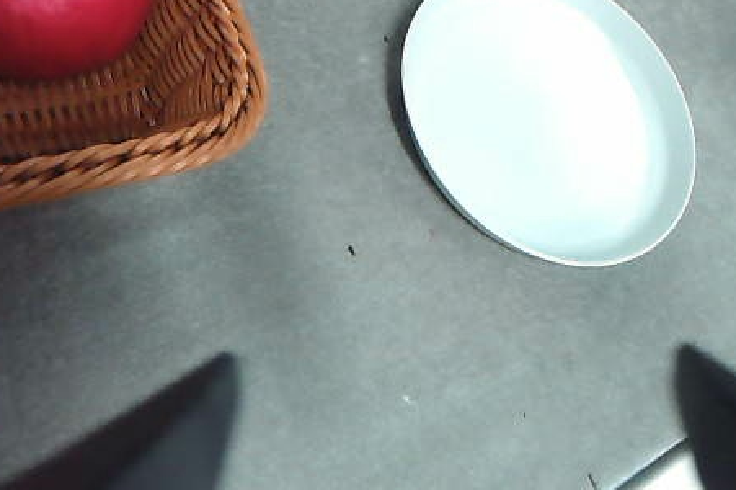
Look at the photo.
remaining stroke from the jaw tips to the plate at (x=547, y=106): 31.1 cm
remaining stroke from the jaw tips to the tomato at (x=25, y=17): 15.2 cm
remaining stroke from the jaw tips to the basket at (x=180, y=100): 19.8 cm
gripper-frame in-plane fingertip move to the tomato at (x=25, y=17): 14.8 cm to the left, then 3.8 cm up
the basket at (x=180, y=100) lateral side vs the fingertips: Left
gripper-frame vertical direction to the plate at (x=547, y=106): Down
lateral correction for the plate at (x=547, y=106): Right
